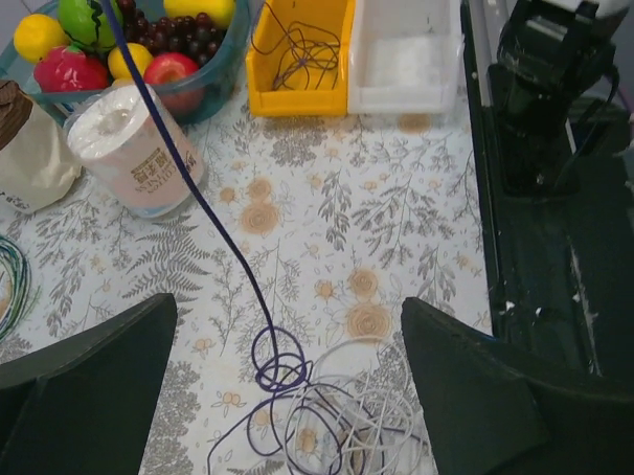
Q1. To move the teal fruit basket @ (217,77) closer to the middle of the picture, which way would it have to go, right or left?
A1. Right.

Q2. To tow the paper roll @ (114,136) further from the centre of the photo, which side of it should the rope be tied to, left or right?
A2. Left.

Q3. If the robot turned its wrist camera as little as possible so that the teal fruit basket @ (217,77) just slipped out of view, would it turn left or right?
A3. Right.

